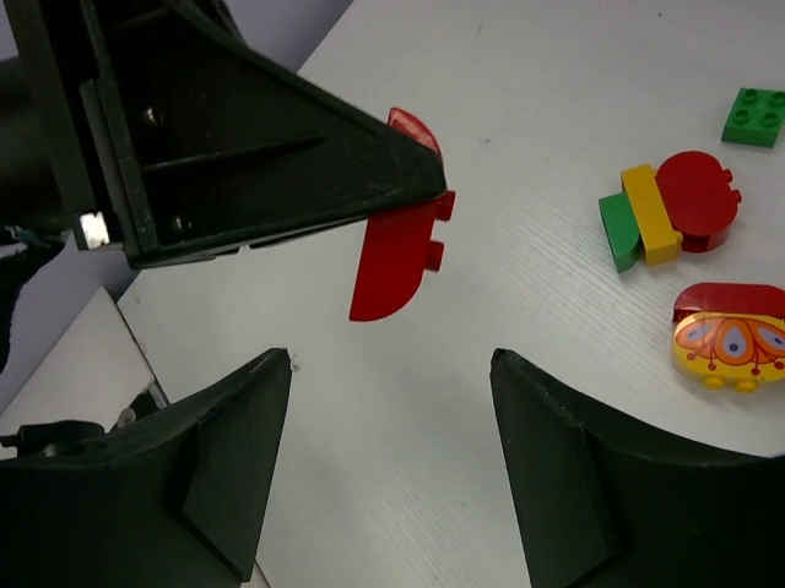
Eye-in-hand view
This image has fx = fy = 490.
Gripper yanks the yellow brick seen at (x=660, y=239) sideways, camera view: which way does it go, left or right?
left

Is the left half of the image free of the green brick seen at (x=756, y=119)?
yes

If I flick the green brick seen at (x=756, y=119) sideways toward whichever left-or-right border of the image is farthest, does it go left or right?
left

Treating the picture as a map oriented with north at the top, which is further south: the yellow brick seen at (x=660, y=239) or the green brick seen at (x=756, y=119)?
the yellow brick

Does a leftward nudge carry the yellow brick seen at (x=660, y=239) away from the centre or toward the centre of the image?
toward the centre

